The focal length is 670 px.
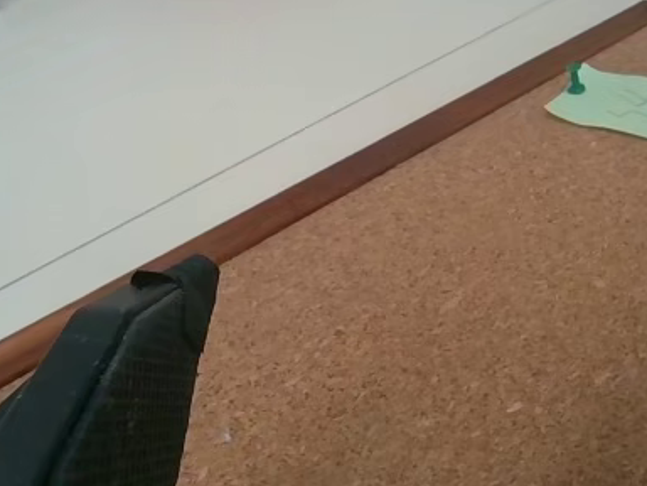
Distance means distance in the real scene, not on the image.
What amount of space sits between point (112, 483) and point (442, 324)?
5.37 inches

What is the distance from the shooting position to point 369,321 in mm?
200

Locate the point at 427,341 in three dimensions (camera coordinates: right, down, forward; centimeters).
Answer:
(3.0, 2.8, 19.0)

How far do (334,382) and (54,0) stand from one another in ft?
1.53

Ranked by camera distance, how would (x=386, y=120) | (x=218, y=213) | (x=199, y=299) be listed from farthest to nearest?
1. (x=386, y=120)
2. (x=218, y=213)
3. (x=199, y=299)

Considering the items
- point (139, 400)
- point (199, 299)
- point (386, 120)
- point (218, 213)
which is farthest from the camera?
point (386, 120)

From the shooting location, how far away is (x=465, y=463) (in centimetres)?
15.9

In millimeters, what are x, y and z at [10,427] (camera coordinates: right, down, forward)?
(-29, 17, 66)

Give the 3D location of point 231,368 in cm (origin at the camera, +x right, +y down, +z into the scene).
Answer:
(-2.6, 3.6, 19.5)

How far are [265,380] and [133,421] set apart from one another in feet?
0.38

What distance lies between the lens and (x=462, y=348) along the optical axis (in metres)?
0.19

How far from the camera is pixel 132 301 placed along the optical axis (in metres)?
0.09

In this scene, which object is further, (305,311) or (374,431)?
(305,311)

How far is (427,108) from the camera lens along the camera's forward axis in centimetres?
32.2

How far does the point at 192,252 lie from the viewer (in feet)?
0.79

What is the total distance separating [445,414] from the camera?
0.560 feet

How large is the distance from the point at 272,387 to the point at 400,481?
0.05 meters

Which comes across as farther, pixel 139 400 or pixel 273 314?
pixel 273 314

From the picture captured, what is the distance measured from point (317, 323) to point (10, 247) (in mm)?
154

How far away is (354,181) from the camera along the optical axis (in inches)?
10.05

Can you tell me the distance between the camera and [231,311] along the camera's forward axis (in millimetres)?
214

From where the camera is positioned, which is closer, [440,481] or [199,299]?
[199,299]

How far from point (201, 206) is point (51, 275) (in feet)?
0.21
